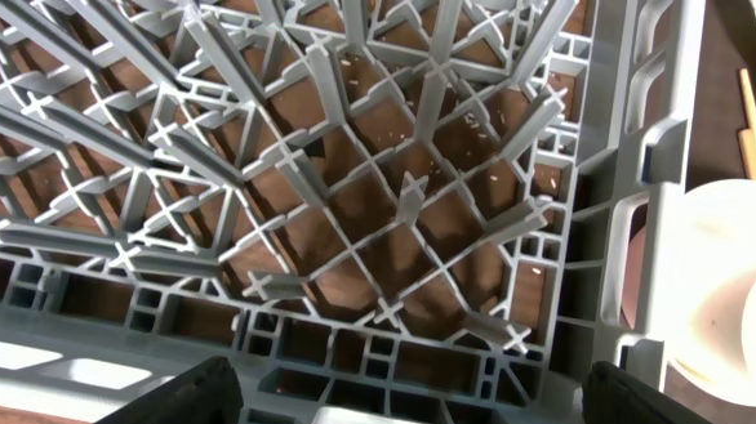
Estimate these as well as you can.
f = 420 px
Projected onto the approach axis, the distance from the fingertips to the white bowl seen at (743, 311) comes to 7.7cm.
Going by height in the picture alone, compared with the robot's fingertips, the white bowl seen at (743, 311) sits higher.
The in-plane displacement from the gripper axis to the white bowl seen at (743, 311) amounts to 14.6cm to the right and 3.8cm down.
